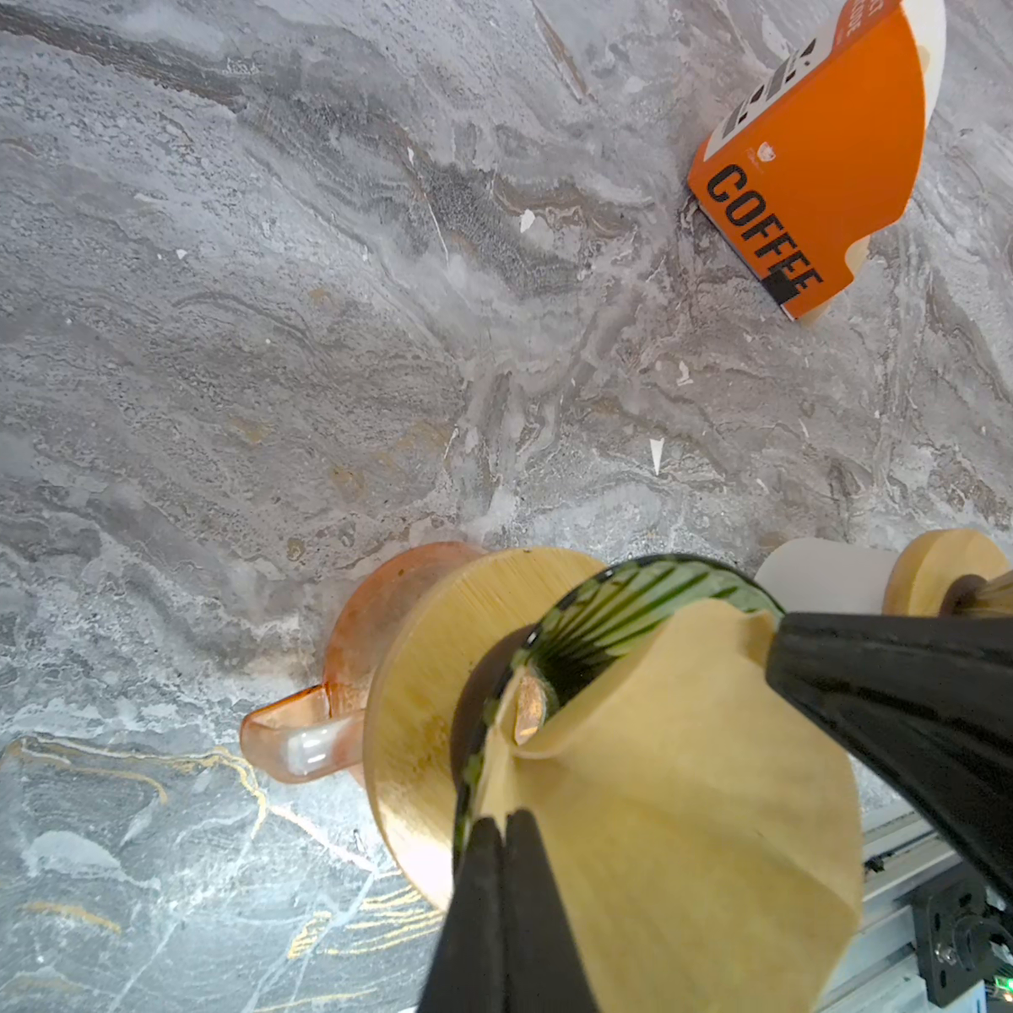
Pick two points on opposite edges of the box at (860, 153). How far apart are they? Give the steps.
Real size ≈ 9.2 cm
Opposite edges: (776, 69), (909, 202)
Size in pixels = √((909 - 776)² + (202 - 69)²) = 188 px
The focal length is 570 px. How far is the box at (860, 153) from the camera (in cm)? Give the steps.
Depth = focal length × real size / size in pixels = 570 × 9.2 / 188 = 27.9 cm
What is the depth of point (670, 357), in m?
0.325
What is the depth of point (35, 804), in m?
0.190
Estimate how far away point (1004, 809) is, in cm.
10.7
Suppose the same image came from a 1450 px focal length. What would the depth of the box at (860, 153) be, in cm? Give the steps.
Depth = focal length × real size / size in pixels = 1450 × 9.2 / 188 = 71.0 cm
